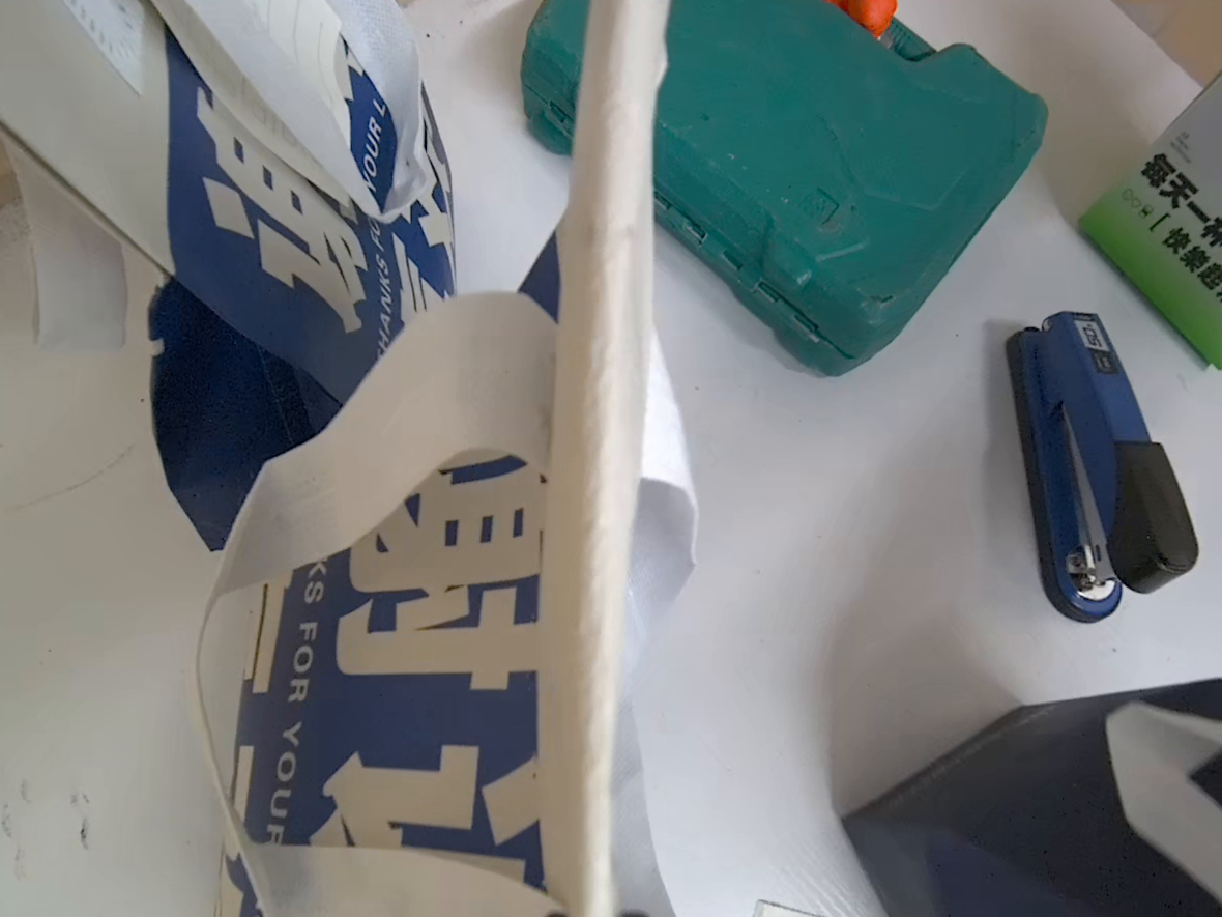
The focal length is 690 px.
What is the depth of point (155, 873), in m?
0.281
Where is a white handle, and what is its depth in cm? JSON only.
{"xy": [1191, 825], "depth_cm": 21.7}
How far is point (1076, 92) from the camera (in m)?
0.469
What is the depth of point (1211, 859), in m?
0.208
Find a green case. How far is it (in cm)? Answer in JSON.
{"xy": [845, 151], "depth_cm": 35.1}
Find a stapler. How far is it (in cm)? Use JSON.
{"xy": [1114, 531], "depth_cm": 32.9}
